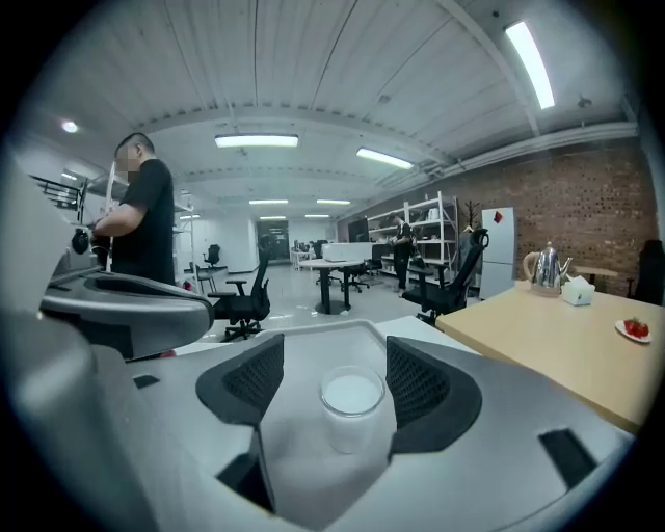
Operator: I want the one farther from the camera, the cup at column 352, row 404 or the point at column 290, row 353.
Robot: point at column 290, row 353
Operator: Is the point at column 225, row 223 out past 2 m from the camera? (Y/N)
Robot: Y
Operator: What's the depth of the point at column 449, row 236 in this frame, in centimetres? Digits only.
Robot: 296.6
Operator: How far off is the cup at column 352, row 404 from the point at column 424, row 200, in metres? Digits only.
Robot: 4.508
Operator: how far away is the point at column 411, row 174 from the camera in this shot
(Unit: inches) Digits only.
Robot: 124.6
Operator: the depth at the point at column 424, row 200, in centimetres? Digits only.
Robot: 357.7
